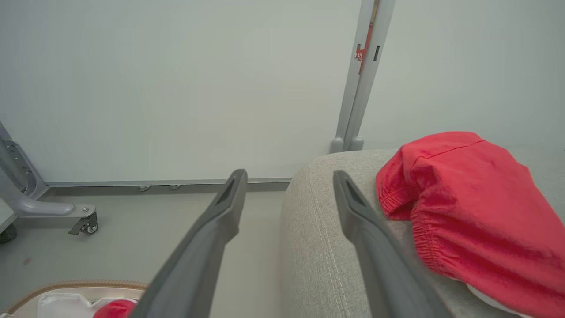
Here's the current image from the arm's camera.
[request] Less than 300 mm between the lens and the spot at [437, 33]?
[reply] No.
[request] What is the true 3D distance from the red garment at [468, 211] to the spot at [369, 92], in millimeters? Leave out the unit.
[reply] 495
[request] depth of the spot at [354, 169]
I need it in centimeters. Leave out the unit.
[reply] 34.5
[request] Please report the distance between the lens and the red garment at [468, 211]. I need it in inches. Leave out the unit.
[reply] 6.6
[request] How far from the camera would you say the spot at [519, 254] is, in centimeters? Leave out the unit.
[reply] 15.4
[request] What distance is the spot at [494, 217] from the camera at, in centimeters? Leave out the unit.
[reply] 16.4
